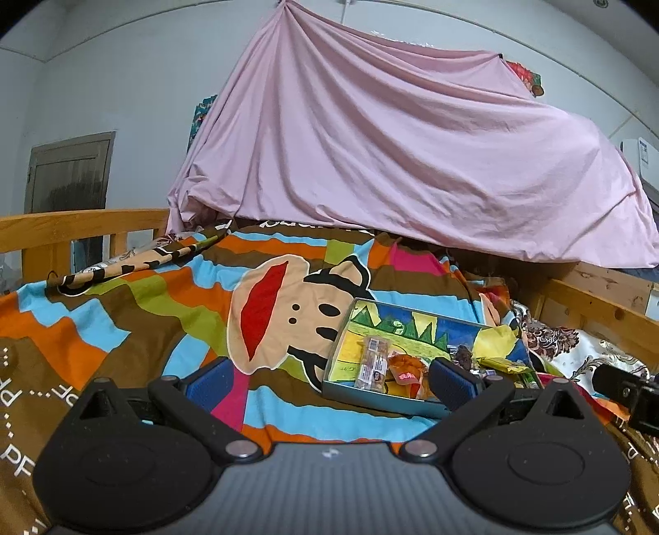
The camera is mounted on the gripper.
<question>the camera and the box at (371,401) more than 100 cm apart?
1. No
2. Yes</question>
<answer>1</answer>
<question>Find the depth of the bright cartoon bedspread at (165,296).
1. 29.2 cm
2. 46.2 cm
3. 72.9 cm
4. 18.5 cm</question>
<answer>2</answer>
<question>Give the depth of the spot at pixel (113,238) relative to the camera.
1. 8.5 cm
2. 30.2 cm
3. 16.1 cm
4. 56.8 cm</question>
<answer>4</answer>
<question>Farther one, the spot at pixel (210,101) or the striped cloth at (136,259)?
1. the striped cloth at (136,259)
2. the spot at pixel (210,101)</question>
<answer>2</answer>
